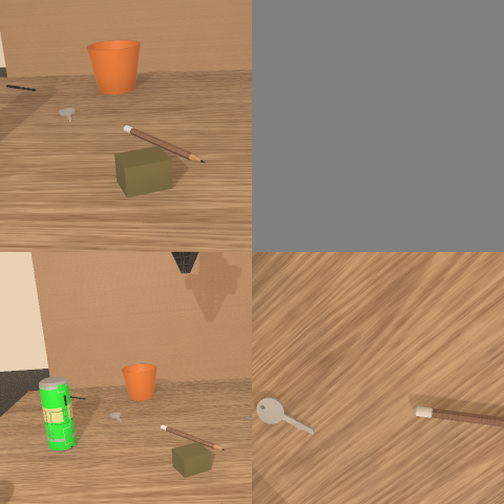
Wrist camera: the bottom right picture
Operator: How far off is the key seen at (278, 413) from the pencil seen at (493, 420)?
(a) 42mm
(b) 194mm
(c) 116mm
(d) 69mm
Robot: (b) 194mm
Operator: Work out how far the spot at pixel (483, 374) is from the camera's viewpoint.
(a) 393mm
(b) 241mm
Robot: (a) 393mm
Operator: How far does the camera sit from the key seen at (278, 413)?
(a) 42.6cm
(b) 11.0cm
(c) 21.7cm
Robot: (a) 42.6cm
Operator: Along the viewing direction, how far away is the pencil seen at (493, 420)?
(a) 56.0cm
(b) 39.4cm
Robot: (b) 39.4cm
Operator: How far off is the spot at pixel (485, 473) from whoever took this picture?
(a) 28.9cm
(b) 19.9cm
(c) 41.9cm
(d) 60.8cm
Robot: (c) 41.9cm
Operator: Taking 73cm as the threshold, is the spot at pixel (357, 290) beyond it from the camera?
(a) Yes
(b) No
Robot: (b) No
